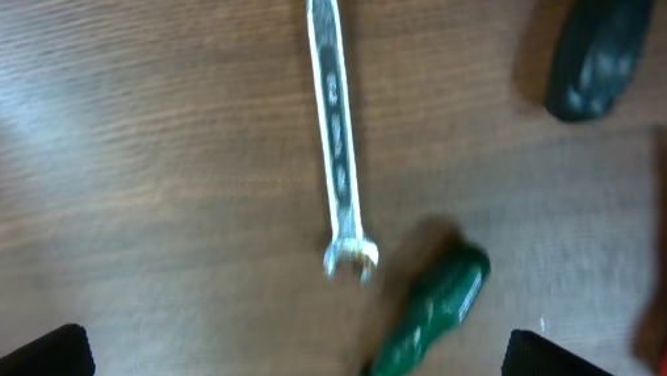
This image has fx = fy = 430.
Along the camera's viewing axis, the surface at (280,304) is 16.8 cm out.
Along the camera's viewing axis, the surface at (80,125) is 14.4 cm out.
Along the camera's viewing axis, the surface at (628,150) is 15.8 cm out.
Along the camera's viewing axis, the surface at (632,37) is 13.0 cm out.
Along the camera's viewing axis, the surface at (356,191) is 15.4 cm out.
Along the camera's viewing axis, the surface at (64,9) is 13.4 cm out.
